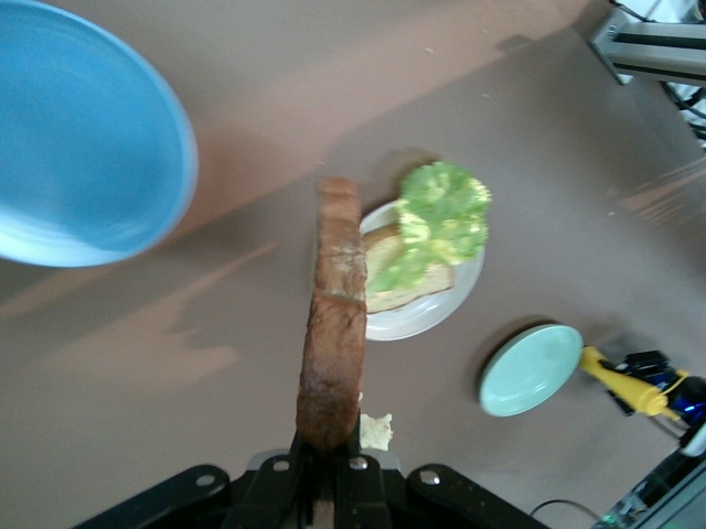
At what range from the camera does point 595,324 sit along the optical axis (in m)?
0.786

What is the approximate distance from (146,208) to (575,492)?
1.350 meters

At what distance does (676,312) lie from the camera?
87.9 centimetres

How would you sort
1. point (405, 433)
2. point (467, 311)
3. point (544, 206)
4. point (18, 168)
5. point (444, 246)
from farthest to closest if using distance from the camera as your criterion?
point (405, 433), point (467, 311), point (544, 206), point (444, 246), point (18, 168)

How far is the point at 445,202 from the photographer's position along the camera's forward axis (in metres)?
0.464

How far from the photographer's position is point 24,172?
340 millimetres

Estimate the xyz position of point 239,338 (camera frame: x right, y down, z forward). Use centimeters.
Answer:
(-13.9, 8.3, 51.0)

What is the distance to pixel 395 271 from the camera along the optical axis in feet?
1.588

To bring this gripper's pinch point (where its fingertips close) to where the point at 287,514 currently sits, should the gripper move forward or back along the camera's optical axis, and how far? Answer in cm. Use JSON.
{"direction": "back", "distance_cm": 6.8}

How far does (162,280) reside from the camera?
43.6 cm

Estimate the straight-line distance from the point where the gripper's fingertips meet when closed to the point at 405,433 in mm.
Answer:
623

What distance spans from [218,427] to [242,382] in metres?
0.080

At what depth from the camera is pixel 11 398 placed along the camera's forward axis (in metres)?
0.441

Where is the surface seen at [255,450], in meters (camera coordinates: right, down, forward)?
(-0.148, 0.264, 0.621)

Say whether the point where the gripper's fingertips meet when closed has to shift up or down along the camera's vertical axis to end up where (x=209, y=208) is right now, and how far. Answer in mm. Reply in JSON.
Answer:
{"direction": "up", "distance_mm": 121}

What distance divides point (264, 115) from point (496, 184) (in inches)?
11.67

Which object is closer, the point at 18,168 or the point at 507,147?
the point at 18,168

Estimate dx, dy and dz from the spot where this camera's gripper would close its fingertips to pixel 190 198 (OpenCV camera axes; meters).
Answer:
(-0.147, -0.129, 0.239)

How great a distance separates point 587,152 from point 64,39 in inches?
22.55

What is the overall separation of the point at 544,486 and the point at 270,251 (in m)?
1.043

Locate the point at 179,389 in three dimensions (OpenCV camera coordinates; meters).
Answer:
(-0.215, 0.146, 0.515)

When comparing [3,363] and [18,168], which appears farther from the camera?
[3,363]

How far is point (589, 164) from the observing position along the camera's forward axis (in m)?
0.571

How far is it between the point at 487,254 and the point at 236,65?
0.391m

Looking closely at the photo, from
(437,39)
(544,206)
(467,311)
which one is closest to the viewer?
(437,39)

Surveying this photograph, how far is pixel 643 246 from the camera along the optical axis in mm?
713

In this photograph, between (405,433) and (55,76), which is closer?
(55,76)
